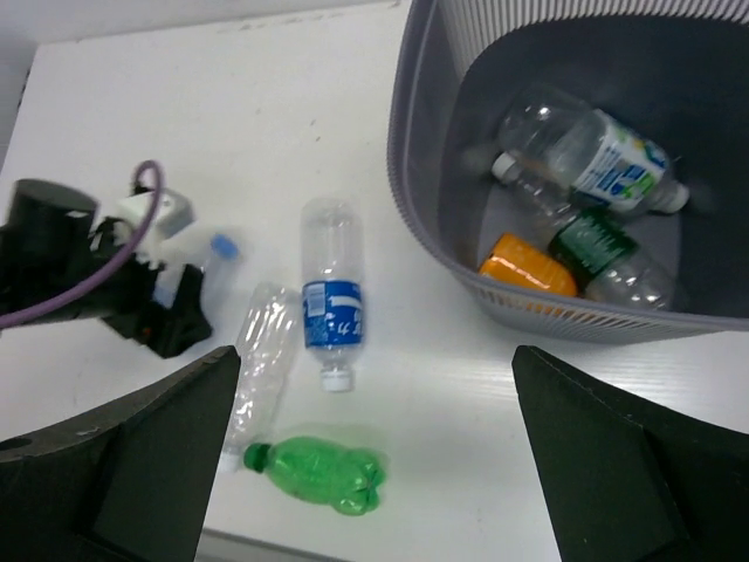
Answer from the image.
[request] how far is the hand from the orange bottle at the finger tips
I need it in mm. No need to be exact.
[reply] 327 mm
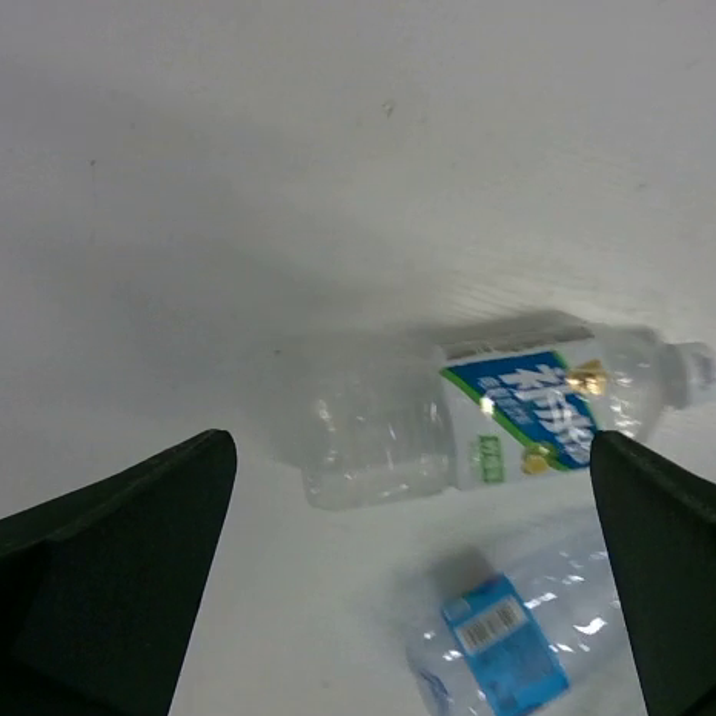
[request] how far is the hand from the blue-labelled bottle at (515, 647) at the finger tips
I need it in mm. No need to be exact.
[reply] 159 mm
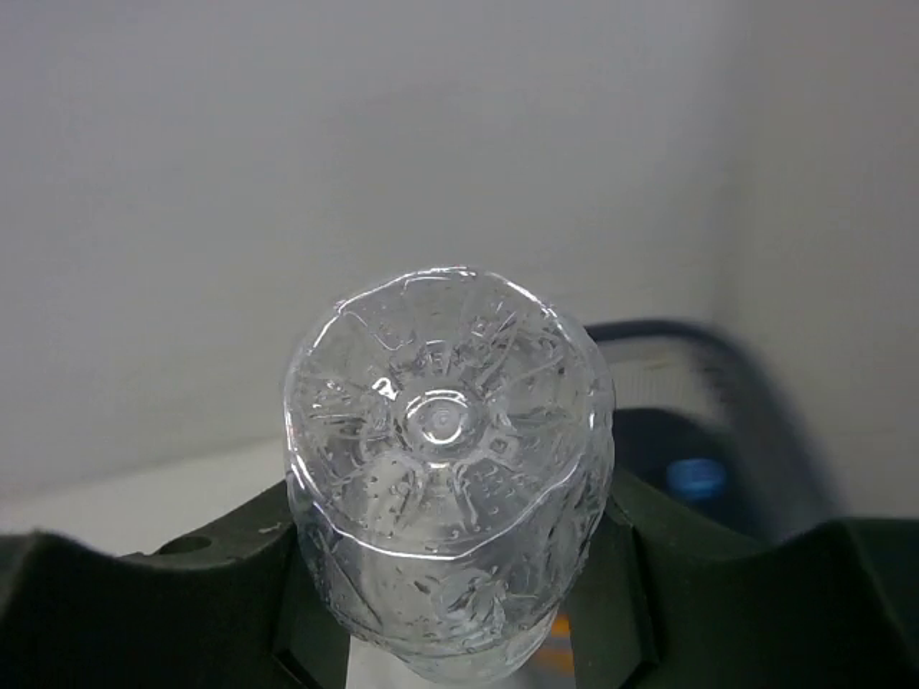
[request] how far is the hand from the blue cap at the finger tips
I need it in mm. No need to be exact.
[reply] 397 mm
